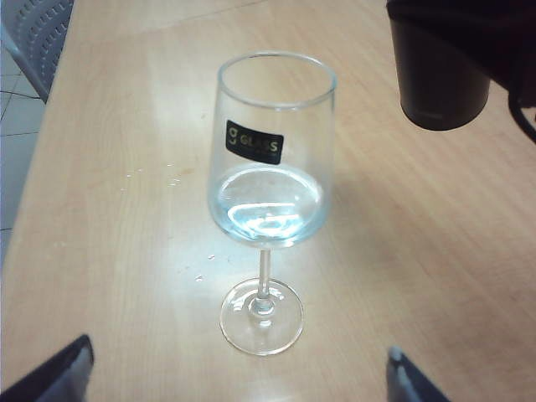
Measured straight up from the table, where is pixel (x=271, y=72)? 21.2 centimeters
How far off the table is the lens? 30.1 centimeters
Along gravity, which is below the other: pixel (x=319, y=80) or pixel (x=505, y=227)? pixel (x=505, y=227)
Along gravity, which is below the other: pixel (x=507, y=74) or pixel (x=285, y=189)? pixel (x=285, y=189)
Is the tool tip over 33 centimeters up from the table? nope
